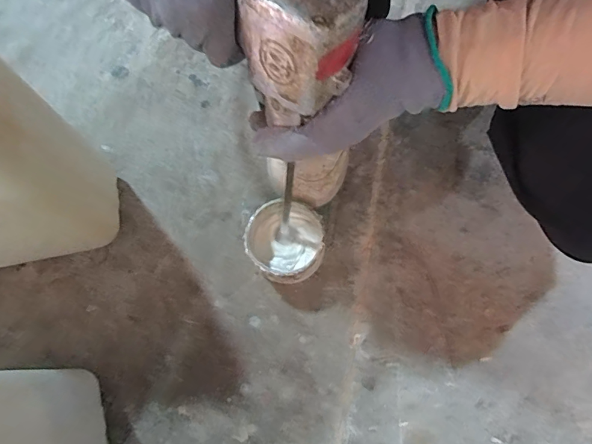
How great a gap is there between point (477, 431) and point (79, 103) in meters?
0.61

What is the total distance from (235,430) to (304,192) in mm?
255

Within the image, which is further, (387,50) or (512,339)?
(512,339)

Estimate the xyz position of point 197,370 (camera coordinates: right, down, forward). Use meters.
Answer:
(-0.104, 0.157, 0.420)

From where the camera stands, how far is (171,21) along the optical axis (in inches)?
9.21

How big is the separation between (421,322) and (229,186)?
10.59 inches

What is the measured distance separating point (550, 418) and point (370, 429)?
17.7cm

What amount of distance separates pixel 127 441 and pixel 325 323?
0.765 ft

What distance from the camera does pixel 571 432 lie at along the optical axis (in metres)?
0.39

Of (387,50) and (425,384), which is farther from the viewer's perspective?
(425,384)

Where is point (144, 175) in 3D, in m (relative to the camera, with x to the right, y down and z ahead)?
(-0.188, -0.057, 0.494)

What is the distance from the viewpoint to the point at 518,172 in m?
0.32

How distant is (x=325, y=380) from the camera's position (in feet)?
1.35

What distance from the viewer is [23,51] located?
0.56 m

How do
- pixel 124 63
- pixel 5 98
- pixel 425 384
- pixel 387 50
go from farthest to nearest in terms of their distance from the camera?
1. pixel 124 63
2. pixel 425 384
3. pixel 5 98
4. pixel 387 50

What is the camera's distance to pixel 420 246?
452 millimetres

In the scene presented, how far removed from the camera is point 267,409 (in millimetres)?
407

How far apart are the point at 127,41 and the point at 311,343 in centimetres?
47.6

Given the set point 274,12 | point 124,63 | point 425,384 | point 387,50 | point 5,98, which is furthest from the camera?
point 124,63

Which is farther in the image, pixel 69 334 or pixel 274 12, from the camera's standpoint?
pixel 69 334

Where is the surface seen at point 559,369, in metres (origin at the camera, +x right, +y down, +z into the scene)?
(0.271, 0.151, 0.409)

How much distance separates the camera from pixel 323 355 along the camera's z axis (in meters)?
0.42

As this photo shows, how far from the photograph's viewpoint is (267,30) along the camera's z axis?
8.45 inches
